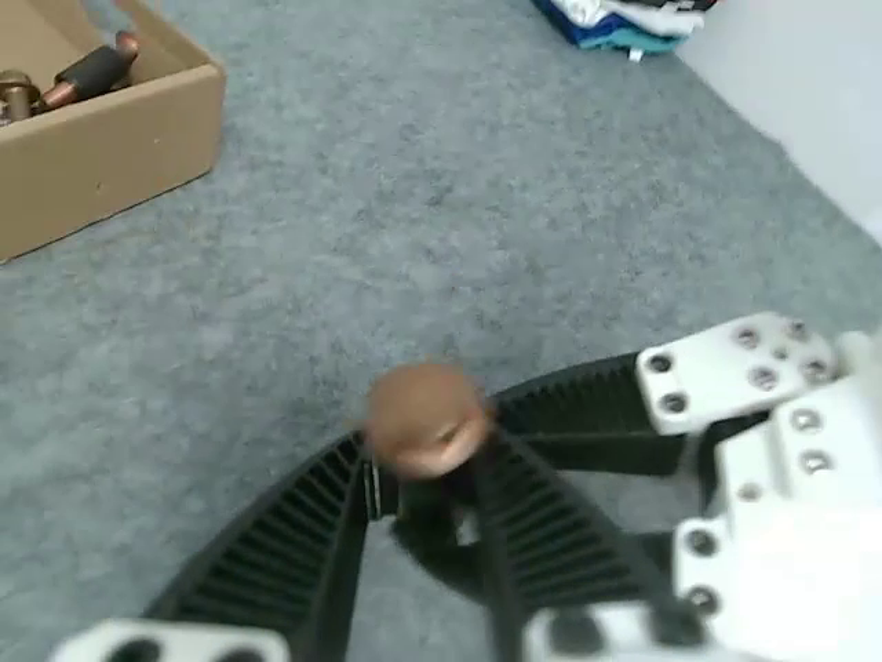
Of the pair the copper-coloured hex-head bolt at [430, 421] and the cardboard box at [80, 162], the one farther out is the cardboard box.
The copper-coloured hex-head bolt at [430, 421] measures 24 millimeters across.
